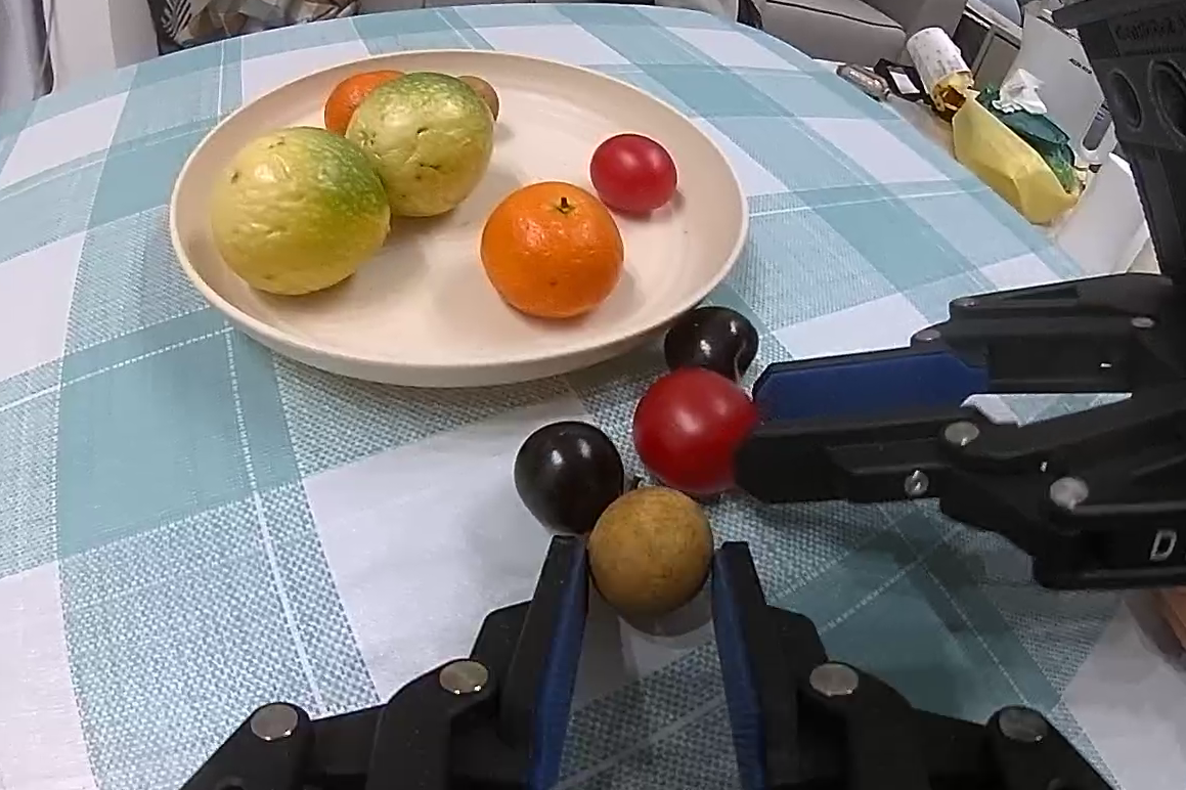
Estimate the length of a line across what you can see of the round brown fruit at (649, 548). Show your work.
Actual span: about 2.4 cm
Edge pixels: (629, 493), (672, 610)
Apparent span = sqrt((672 - 629)^2 + (610 - 493)^2) = 125 px
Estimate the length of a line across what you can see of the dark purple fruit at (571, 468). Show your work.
Actual span: about 2.2 cm
Edge pixels: (533, 514), (602, 433)
Apparent span = sqrt((602 - 533)^2 + (514 - 433)^2) = 106 px
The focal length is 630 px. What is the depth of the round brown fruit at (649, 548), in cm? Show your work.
Distance from the camera = focal length * actual span / apparent span = 630 * 2.4 / 125 = 12.1 cm
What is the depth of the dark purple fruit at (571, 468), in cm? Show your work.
Distance from the camera = focal length * actual span / apparent span = 630 * 2.2 / 106 = 13.1 cm
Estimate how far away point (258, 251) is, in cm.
13.7
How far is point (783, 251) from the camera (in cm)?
24.3
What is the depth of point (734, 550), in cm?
11.7
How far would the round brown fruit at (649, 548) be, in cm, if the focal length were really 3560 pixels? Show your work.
Distance from the camera = focal length * actual span / apparent span = 3560 * 2.4 / 125 = 68.4 cm
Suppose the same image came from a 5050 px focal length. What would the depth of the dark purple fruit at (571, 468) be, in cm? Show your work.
Distance from the camera = focal length * actual span / apparent span = 5050 * 2.2 / 106 = 104.8 cm
